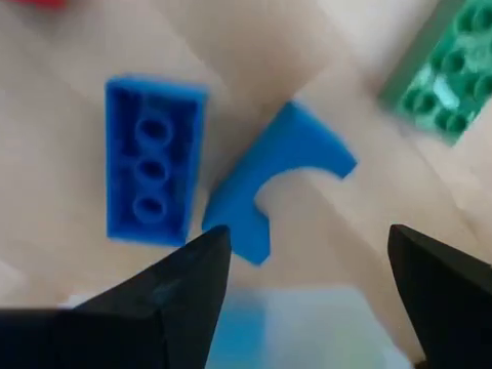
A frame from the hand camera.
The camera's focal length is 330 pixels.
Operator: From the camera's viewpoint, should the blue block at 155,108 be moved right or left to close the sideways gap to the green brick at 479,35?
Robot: right
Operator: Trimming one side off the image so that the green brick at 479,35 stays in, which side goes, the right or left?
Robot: left
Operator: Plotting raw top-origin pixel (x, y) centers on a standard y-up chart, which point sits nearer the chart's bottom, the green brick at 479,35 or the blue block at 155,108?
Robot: the green brick
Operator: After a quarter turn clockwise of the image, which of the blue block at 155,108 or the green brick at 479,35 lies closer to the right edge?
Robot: the green brick
